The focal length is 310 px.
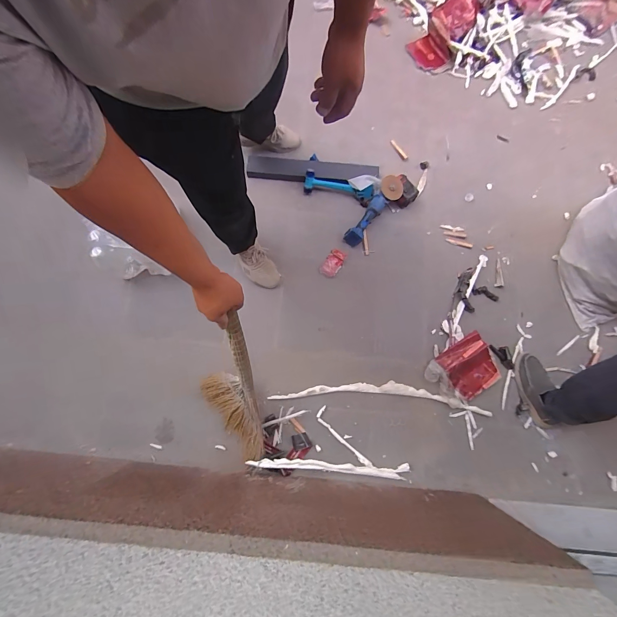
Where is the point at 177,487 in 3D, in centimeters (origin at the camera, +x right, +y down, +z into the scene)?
(-36.6, 50.2, 87.7)

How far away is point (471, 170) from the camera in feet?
4.514

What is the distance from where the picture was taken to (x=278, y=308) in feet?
4.070

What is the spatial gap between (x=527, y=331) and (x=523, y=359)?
11.5cm

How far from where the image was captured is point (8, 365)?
1.236 m

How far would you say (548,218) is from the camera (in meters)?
1.299

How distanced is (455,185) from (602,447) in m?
1.184

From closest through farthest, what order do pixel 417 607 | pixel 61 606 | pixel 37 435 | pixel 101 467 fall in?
pixel 61 606, pixel 417 607, pixel 101 467, pixel 37 435

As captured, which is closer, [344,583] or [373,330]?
[344,583]

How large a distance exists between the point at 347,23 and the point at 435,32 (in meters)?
1.357

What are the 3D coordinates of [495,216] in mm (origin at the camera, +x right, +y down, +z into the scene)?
(787, -386, 1318)

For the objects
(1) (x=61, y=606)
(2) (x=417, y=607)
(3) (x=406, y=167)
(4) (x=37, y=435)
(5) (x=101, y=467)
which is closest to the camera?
(1) (x=61, y=606)

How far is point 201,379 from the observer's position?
1223 millimetres

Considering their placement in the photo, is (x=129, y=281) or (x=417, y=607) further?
(x=129, y=281)

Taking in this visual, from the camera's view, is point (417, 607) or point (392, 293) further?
point (392, 293)

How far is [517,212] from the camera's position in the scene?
4.347 feet

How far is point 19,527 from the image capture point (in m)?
0.656

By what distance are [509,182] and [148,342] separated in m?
1.654

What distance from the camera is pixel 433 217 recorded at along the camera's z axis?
132.9cm

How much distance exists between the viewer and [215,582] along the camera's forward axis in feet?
1.853

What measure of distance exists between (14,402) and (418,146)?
6.304ft

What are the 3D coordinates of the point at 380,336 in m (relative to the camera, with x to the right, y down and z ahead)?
(0.286, 0.113, 1.249)

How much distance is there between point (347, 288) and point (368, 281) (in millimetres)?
95
